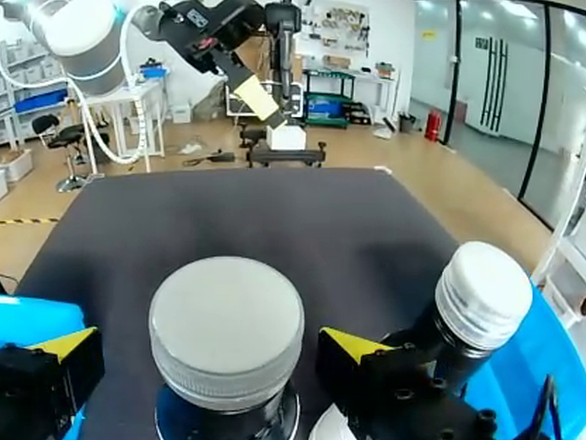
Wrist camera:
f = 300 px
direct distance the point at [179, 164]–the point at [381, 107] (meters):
3.31
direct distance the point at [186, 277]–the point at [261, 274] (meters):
0.02
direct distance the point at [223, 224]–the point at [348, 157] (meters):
2.68
